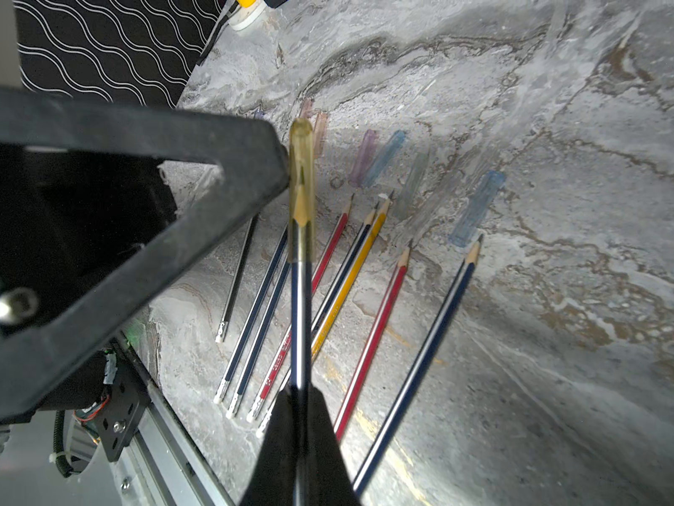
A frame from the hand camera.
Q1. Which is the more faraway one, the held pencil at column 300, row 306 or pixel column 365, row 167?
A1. pixel column 365, row 167

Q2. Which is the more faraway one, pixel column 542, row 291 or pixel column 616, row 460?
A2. pixel column 542, row 291

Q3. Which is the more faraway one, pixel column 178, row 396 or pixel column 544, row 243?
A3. pixel column 178, row 396

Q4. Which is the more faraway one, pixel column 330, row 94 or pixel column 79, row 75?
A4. pixel column 79, row 75

